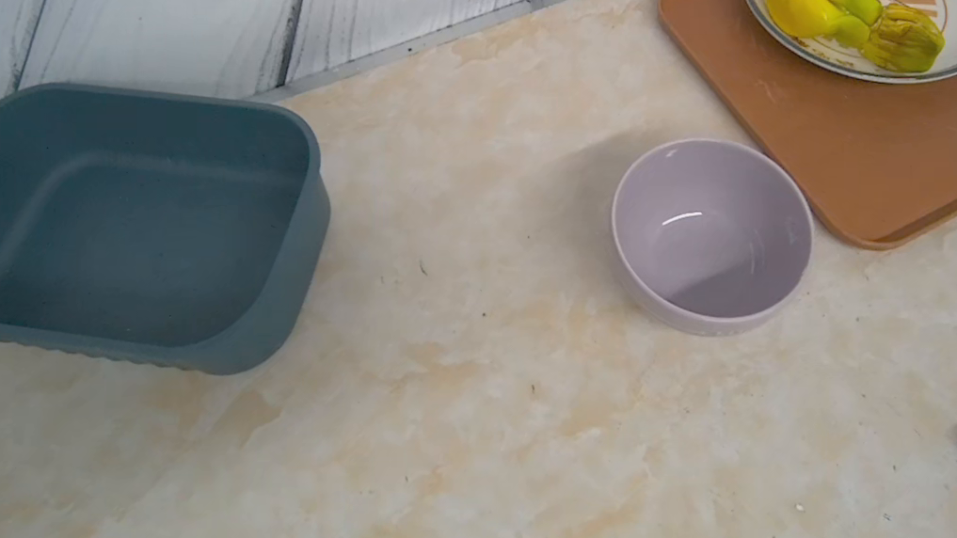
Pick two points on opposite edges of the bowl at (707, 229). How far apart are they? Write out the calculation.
True size ≈ 11.1 cm
Edge pixels: (613, 237), (812, 237)
Apparent size = 812 - 613 = 199 px
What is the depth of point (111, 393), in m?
0.39
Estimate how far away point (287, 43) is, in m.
0.48
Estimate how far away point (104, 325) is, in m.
0.41
